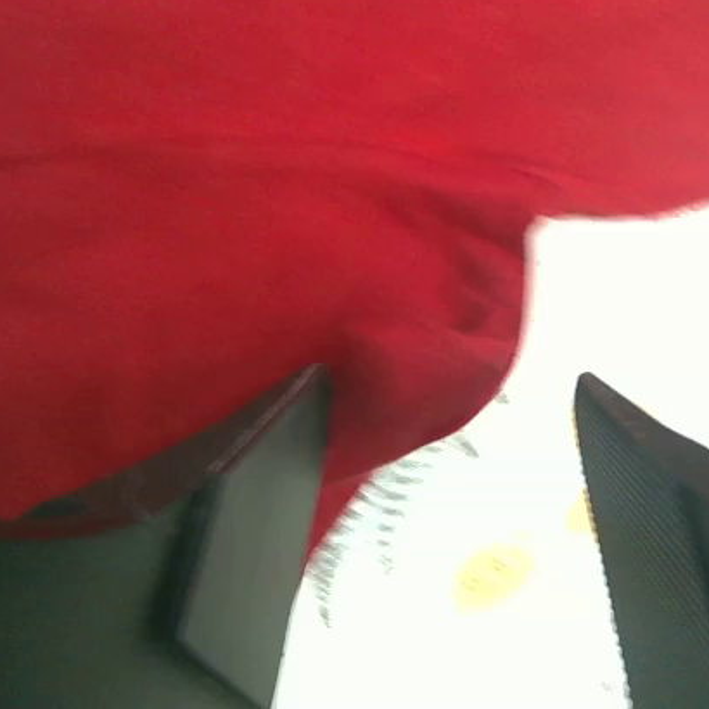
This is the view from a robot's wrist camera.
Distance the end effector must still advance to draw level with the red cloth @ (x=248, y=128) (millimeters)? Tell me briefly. 43 mm ahead.
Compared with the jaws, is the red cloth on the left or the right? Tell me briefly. The answer is left.
